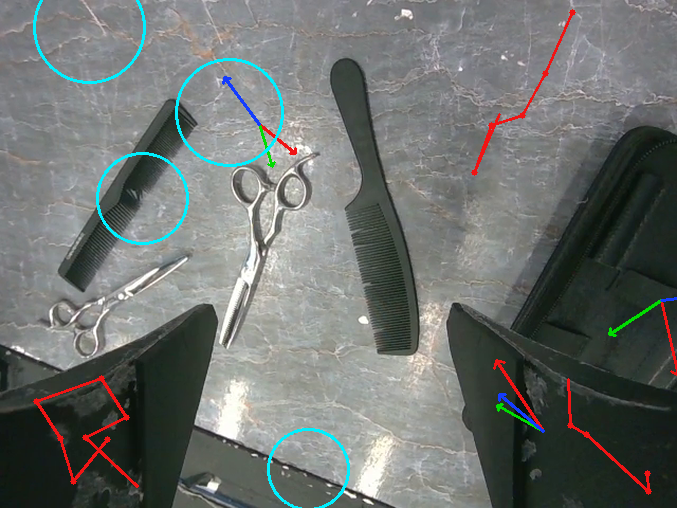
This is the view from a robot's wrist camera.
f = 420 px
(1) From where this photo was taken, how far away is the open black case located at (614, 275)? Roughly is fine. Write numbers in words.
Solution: Twenty-five centimetres.
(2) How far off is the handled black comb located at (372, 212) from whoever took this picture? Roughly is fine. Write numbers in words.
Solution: Twenty-eight centimetres.
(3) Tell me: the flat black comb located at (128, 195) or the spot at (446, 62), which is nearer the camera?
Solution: The spot at (446, 62).
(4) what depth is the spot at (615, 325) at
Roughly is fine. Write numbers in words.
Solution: Twenty-six centimetres.
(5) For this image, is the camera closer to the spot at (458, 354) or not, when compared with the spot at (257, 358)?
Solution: Yes.
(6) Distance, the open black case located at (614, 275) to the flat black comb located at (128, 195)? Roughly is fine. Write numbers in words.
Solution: Thirty-four centimetres.
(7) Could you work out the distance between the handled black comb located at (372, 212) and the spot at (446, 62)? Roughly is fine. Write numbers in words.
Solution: Ten centimetres.
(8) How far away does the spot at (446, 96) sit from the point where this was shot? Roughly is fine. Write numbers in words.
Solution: Twenty-six centimetres.
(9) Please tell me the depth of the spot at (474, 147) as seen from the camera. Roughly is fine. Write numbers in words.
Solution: Twenty-six centimetres.
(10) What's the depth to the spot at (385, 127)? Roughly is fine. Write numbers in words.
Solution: Twenty-seven centimetres.
